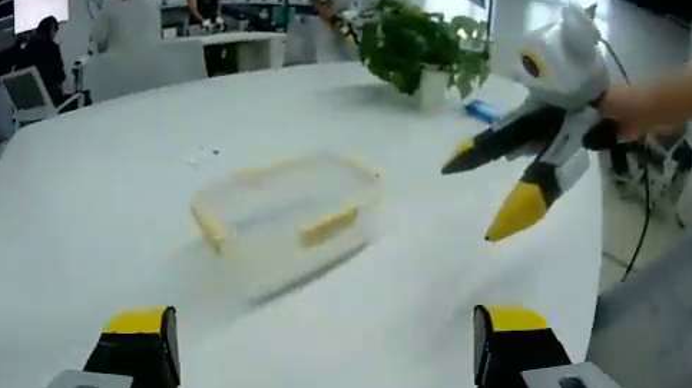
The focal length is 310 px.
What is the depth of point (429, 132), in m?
0.647
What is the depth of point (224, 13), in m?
4.255
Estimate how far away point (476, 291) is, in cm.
26.3
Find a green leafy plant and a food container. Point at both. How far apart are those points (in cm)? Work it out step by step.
Green leafy plant: at (407, 39), depth ≈ 67.9 cm
Food container: at (285, 242), depth ≈ 23.8 cm
Offset in the image plane ≈ 43.9 cm
Depth offset = 67.9 - 23.8 = 44.1 cm
Straight-line distance = √(offset in the image plane² + depth offset²) = √(43.9² + 44.1²) = 62.2 cm
